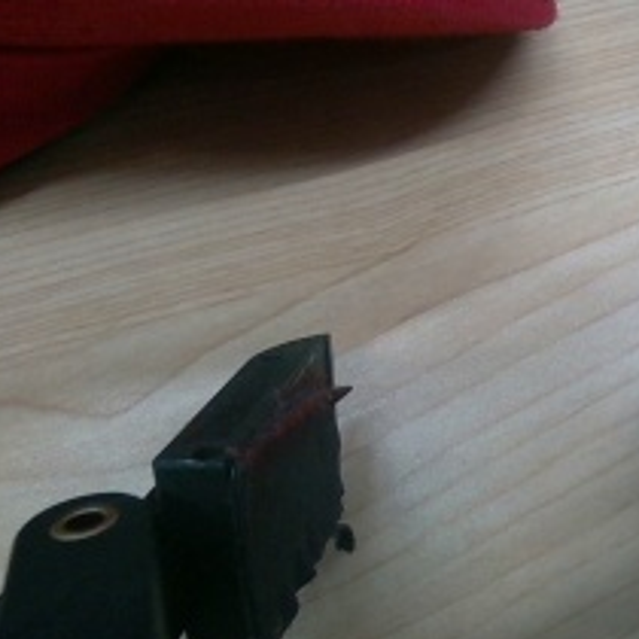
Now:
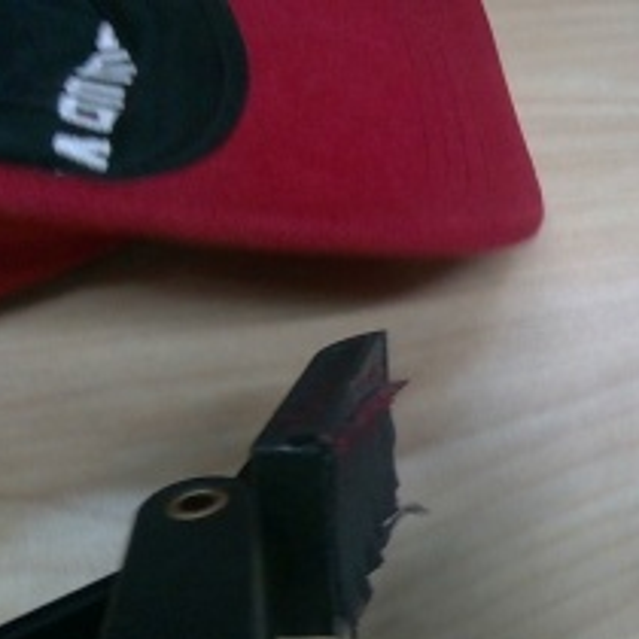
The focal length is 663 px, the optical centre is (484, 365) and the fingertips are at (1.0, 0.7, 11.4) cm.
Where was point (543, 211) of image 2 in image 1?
[560, 26]
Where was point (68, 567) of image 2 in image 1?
[50, 471]
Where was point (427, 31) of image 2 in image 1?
out of view
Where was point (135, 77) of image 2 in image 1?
out of view
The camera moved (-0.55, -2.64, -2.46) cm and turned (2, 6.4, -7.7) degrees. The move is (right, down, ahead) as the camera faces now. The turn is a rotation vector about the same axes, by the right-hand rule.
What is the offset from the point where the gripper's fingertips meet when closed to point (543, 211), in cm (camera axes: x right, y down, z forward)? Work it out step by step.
Match in image 1: (560, 26)
Lens distortion: small
With the camera's turn undone = (560, 26) rotated by (-2, -6.4, 7.7) degrees = (527, 66)
Parallax in y = 66 - 211 = -145 px
Pixels from centre = 66 - 365 = -299 px
Depth = (focal length × move down - pixels from centre × move ahead) / parallax = (663 × (-2.64) - (-299) × (-2.46)) / (-145) = (-1750.32 - 735.54) / (-145) = -2485.86 / (-145) = 17.1 cm
Right of the camera = (x - centre x) × depth / focal length = (543 - 484) × 17.1 / 663 = 1.5 cm
Down from the camera = (y - centre y) × depth / focal length = (211 - 365) × 17.1 / 663 = -4.0 cm
From the fingertips = (right, down, depth) - fingertips = (1.5, -4.0, 17.1) - (1.0, 0.7, 11.4) = (0.5, -4.7, 5.7) cm
Between the fingers? no
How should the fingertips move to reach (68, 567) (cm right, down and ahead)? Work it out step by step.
Match in image 1: (50, 471)
Lens distortion: small
With the camera's turn undone = (50, 471) rotated by (-2, -6.4, 7.7) degrees = (-80, 435)
Parallax in x = -80 - 68 = -148 px
Pixels from centre = -80 - 484 = -564 px
Depth = (focal length × move right - pixels from centre × move ahead) / parallax = (663 × (-0.55) - (-564) × (-2.46)) / (-148) = (-364.65 - 1387.44) / (-148) = -1752.09 / (-148) = 11.8 cm
Right of the camera = (x - centre x) × depth / focal length = (68 - 484) × 11.8 / 663 = -7.4 cm
Down from the camera = (y - centre y) × depth / focal length = (567 - 365) × 11.8 / 663 = 3.6 cm
From the fingertips = (right, down, depth) - fingertips = (-7.4, 3.6, 11.8) - (1.0, 0.7, 11.4) = (-8.4, 2.9, 0.4) cm
Between the fingers? no
